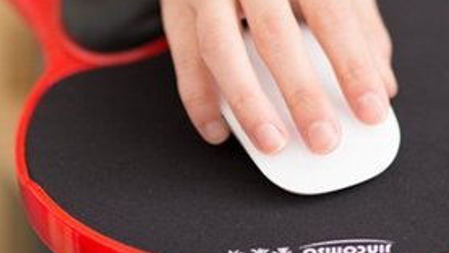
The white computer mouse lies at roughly 76.9cm from the camera.
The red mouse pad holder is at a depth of 76.1cm.
